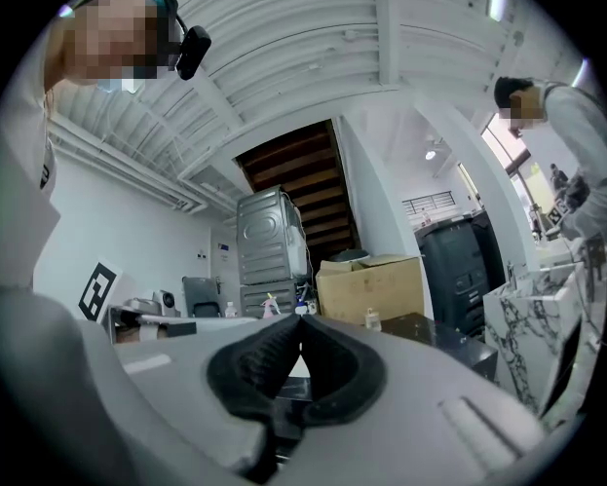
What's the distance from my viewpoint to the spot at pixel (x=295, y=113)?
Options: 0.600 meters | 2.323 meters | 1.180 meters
1.180 meters
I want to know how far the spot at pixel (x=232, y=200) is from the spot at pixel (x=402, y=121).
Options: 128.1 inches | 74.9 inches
128.1 inches
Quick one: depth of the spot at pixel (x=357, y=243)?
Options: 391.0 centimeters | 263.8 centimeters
263.8 centimeters
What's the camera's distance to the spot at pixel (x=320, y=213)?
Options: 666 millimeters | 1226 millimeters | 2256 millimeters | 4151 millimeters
2256 millimeters
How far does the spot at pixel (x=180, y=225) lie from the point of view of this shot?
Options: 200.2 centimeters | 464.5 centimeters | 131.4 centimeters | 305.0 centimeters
200.2 centimeters
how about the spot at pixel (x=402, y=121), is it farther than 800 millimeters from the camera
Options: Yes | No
Yes
